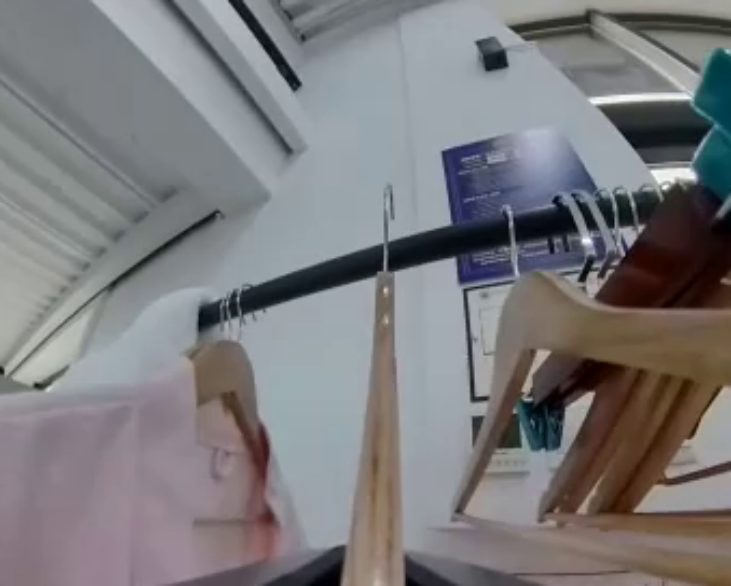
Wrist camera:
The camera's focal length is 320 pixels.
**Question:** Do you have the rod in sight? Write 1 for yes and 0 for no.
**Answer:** 1

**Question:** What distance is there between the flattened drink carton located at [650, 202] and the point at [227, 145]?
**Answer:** flattened drink carton not found

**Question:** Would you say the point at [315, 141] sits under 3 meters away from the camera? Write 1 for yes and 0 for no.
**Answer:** 1

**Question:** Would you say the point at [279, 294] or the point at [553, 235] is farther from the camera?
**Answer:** the point at [279, 294]

